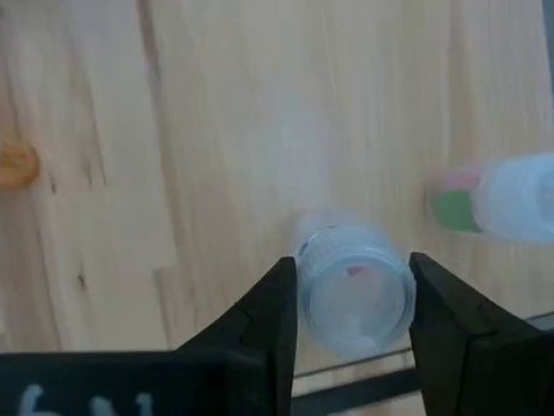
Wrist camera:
Taking depth into account, what's the distance between point (414, 20) and point (289, 157)? (in meters) A rough figure will do. Reply in plain English.
Straight line: 0.09 metres.
Distance from camera: which is greater, point (525, 326) or point (404, 156)? Reply in plain English.
It's point (404, 156).
What's the as-the-crow-flies distance from point (404, 156) to point (525, 326)? (in meters) A rough figure will do. Reply in plain English.
About 0.12 metres, straight-line.
Going by depth from the camera, is point (414, 20) the nearer one relative to point (149, 197)?
yes
how far apart point (126, 314) and point (537, 166)
(in meters) A rough figure will do. Reply in plain English.
0.29 metres or so.
What's the depth to point (537, 166)? (in meters) A rough figure will do. Reply in plain English.
The depth is 0.12 metres.
Taking 0.086 metres as the threshold, is point (289, 157) beyond it from the camera?
yes
